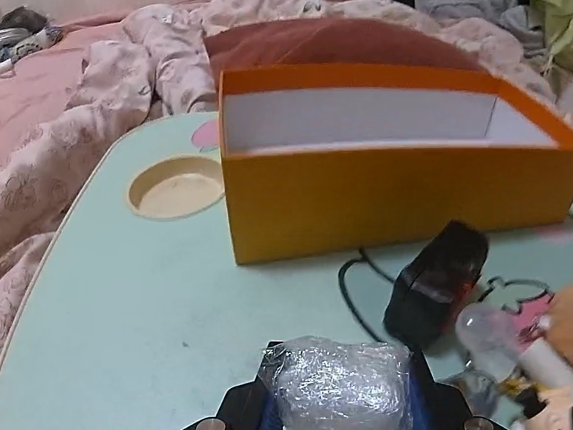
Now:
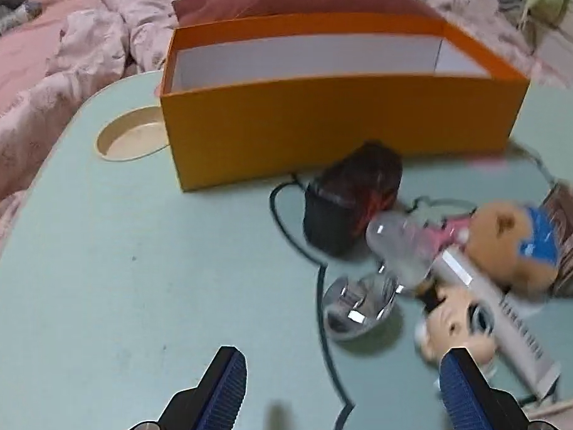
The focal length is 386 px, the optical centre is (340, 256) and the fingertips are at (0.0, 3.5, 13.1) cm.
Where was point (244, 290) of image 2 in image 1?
[322, 388]
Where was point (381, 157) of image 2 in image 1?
[469, 242]
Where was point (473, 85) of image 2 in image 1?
[543, 156]
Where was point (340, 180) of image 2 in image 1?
[435, 272]
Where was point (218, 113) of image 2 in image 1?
[283, 180]
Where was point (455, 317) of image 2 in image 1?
[560, 422]
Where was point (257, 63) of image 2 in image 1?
[310, 117]
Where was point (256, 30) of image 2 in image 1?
[308, 79]
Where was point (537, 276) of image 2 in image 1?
out of view
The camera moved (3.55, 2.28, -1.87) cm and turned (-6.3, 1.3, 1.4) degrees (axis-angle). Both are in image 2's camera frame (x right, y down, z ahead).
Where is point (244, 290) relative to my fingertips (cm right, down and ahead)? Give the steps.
Same point in image 1: (322, 388)
Lens distortion: small
Corrected for the turn = (322, 388) rotated by (6.3, -1.3, -1.4) degrees = (317, 343)
Parallax in x = 317 - 244 = 73 px
Pixels from centre = 317 - 340 = -23 px
Depth = (focal length * move right - pixels from centre * move ahead) / parallax = (386 * 3.55 - (-23) * (-1.87)) / 73 = (1370.3 - 43.01) / 73 = 1327.29 / 73 = 18.2 cm
Right of the camera = (x - centre x) * depth / focal length = (244 - 340) * 18.2 / 386 = -4.5 cm
Down from the camera = (y - centre y) * depth / focal length = (290 - 256) * 18.2 / 386 = 1.6 cm
Offset = (right, down, depth) - fingertips = (-4.5, 1.6, 18.2) - (0.0, 3.5, 13.1) = (-4.5, -1.9, 5.1) cm
Between the fingers? no
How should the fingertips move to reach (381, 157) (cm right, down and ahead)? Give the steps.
Same point in image 1: (469, 242)
Lens distortion: small
Corrected for the turn = (469, 242) rotated by (6.3, -1.3, -1.4) degrees = (460, 196)
Parallax in x = 460 - 381 = 79 px
Pixels from centre = 460 - 340 = 120 px
Depth = (focal length * move right - pixels from centre * move ahead) / parallax = (386 * 3.55 - 120 * (-1.87)) / 79 = (1370.3 - (-224.4)) / 79 = 1594.7 / 79 = 20.2 cm
Right of the camera ≈ 2.2 cm
Down from the camera ≈ -5.3 cm
Offset = (right, down, depth) - fingertips = (2.2, -5.3, 20.2) - (0.0, 3.5, 13.1) = (2.2, -8.8, 7.1) cm
Between the fingers? no
